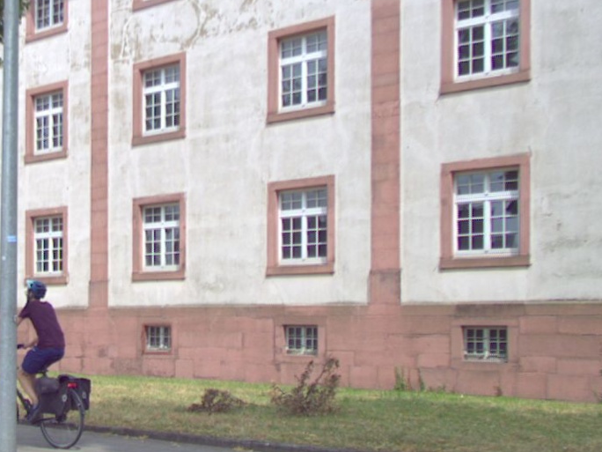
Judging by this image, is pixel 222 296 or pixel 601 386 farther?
pixel 222 296

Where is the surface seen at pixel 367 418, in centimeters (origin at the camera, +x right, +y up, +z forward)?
(80, -234, 1139)

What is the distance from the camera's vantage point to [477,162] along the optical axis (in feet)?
59.5

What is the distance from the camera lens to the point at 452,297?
1809 cm

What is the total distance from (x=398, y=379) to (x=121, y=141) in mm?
8907

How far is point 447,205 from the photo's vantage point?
18.3m

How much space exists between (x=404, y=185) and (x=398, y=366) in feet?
11.5

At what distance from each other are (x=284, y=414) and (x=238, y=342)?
27.2ft

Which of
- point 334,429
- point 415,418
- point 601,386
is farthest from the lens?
point 601,386

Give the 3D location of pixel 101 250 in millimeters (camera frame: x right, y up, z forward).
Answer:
(-5000, -558, 22037)

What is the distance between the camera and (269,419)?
11.0 m

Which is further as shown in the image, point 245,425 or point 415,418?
point 415,418

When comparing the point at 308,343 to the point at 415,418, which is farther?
the point at 308,343

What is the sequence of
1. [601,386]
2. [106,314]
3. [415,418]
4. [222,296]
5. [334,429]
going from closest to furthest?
[334,429]
[415,418]
[601,386]
[222,296]
[106,314]

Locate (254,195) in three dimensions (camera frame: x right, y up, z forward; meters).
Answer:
(-1.07, 0.67, 20.21)

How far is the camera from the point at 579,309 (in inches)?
673

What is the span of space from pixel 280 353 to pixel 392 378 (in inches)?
98.1

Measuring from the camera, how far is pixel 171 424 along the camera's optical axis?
10.4 metres

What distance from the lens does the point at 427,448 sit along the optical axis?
354 inches

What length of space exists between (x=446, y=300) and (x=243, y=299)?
4.46 metres

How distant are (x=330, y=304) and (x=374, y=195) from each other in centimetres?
234

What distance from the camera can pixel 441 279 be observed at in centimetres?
1821

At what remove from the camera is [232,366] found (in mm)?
20016
